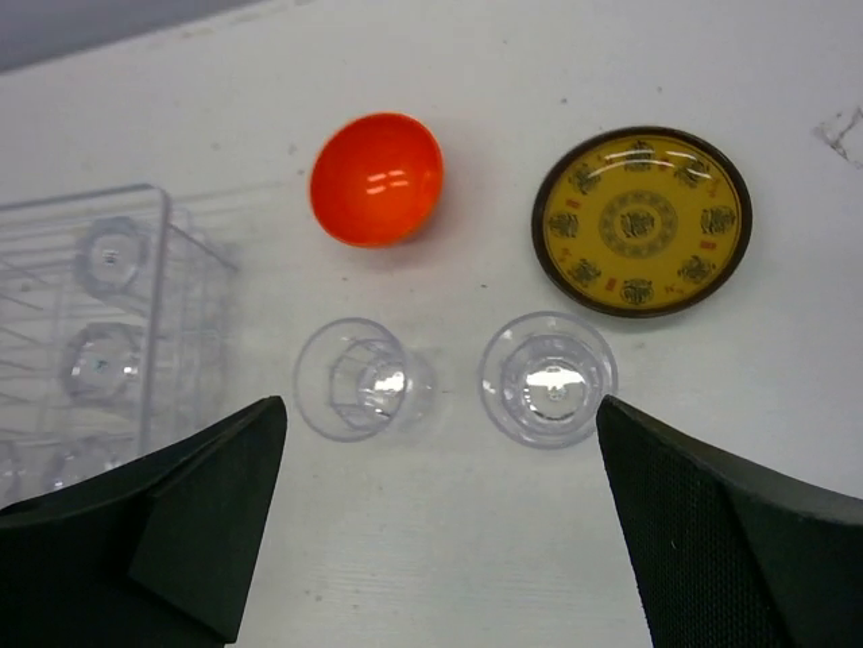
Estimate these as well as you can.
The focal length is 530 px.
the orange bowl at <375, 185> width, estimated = 0.108 metres
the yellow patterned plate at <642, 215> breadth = 0.151 metres
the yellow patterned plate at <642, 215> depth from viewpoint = 0.395 metres
